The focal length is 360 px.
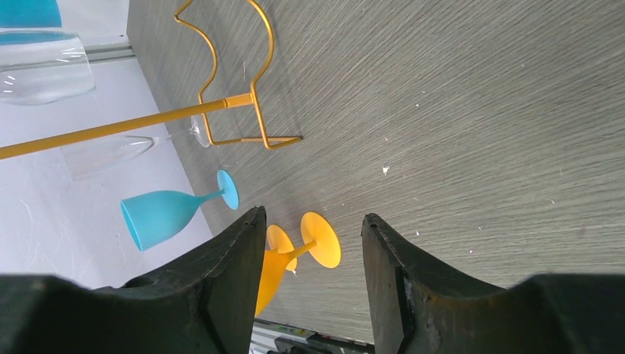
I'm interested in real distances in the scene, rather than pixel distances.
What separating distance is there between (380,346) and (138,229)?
0.493m

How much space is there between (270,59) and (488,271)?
0.280 m

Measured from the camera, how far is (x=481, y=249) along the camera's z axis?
26.3 centimetres

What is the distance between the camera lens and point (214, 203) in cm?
71.8

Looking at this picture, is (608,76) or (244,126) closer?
(608,76)

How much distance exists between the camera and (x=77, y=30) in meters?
0.767

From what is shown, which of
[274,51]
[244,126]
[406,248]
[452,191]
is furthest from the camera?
[244,126]

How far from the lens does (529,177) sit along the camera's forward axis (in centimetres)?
21.9

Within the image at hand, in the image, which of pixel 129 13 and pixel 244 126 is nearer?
pixel 244 126

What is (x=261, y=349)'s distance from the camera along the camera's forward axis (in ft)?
2.571

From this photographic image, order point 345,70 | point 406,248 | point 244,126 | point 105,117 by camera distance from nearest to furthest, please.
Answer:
point 406,248 → point 345,70 → point 244,126 → point 105,117

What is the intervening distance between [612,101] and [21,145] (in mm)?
427

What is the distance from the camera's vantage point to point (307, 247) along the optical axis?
43.1 centimetres

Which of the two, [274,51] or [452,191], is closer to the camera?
[452,191]

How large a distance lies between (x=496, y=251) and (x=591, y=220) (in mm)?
68

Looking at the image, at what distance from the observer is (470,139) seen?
0.242 metres

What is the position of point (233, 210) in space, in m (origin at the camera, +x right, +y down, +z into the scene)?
(-0.141, 0.059, 0.644)

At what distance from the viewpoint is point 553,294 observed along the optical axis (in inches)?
1.29

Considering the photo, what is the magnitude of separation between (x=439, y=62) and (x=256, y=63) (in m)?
0.246

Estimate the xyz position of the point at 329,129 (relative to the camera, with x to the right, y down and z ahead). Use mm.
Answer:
(17, -48, 359)

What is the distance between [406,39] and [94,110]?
811 millimetres

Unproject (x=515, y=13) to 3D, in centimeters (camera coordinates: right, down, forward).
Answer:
(11.4, -9.2, 19.6)

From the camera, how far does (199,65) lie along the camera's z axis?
21.92 inches
